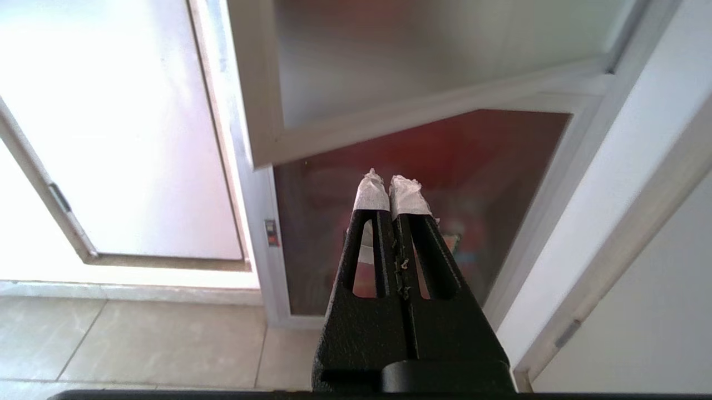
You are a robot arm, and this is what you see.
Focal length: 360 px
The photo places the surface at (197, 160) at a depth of 93 cm.
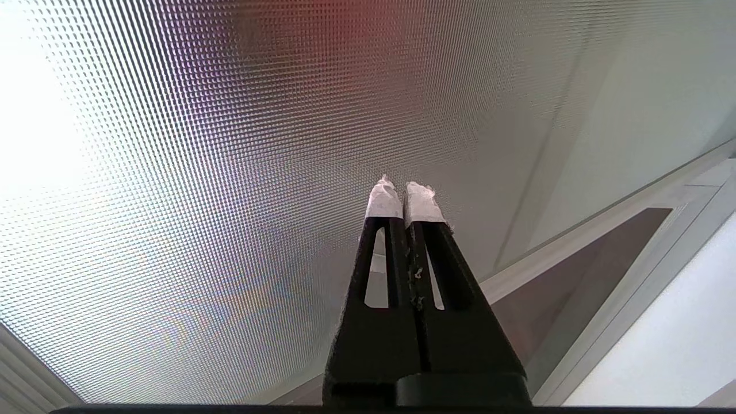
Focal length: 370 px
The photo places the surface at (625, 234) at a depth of 46 cm.
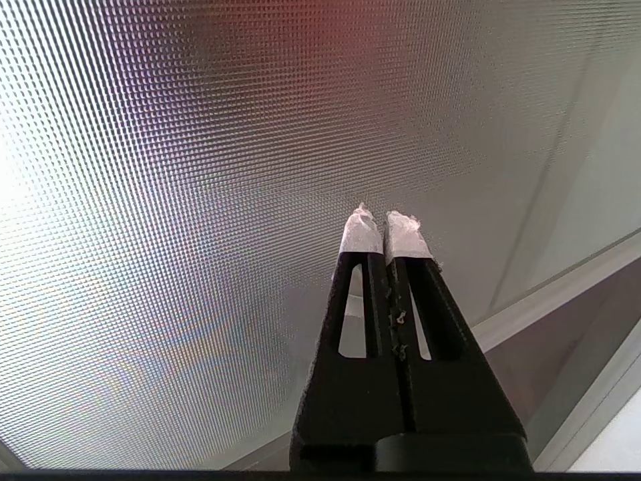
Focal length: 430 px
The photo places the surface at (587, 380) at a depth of 57 cm.
